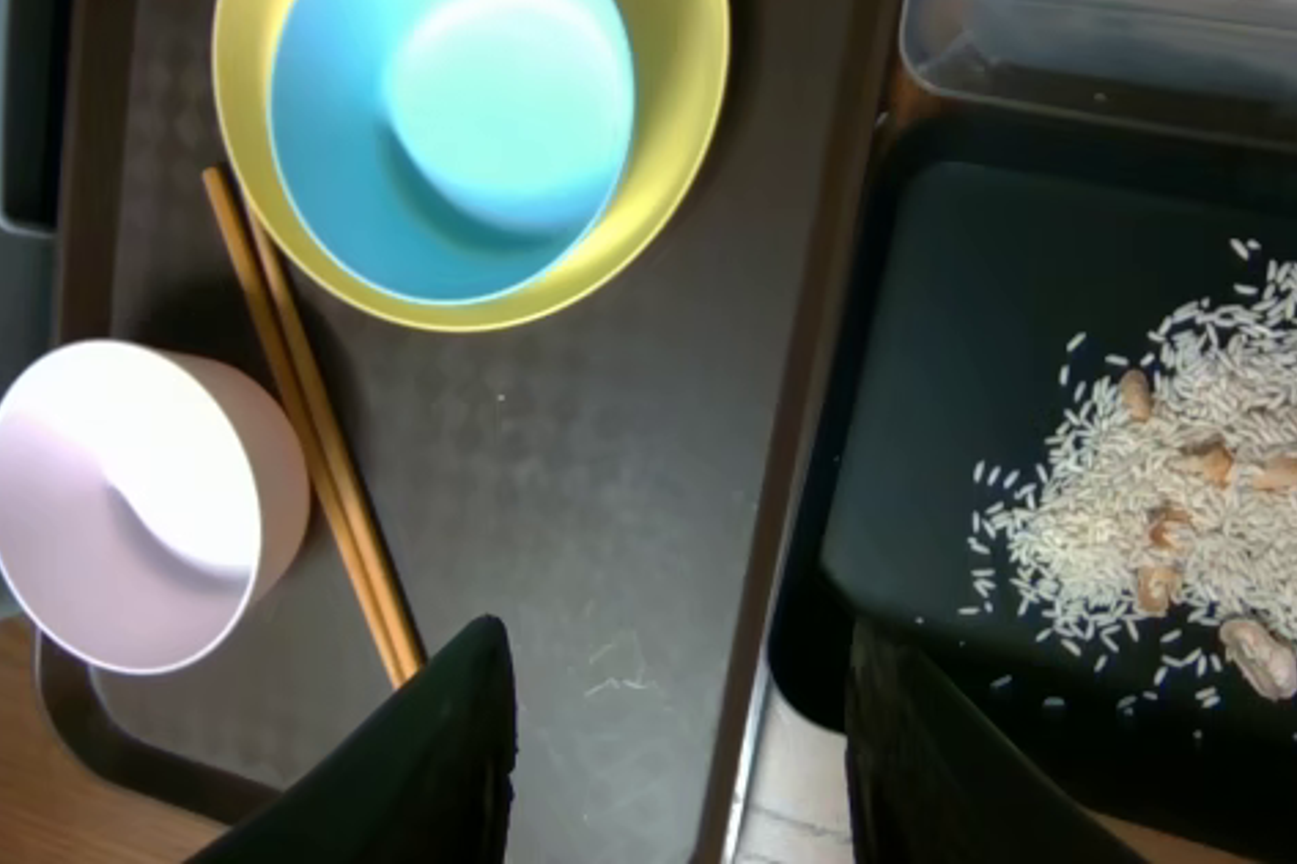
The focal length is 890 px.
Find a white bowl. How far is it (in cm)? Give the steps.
Location: (130, 508)
Edges: (30, 619), (237, 371)
Size in pixels = sqrt((237 - 30)^2 + (619 - 371)^2) = 323 px
Physical size: about 12.1 cm
Depth = focal length * physical size / size in pixels = 890 * 12.1 / 323 = 33.3 cm
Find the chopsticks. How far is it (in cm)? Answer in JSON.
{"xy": [308, 426], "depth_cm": 33.9}
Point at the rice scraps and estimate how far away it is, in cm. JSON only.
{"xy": [1254, 481], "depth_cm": 26.2}
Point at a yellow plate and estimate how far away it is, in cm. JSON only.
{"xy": [664, 15], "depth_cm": 28.9}
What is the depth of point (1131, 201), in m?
0.27
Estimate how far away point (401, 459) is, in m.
0.33
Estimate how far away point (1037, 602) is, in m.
0.29
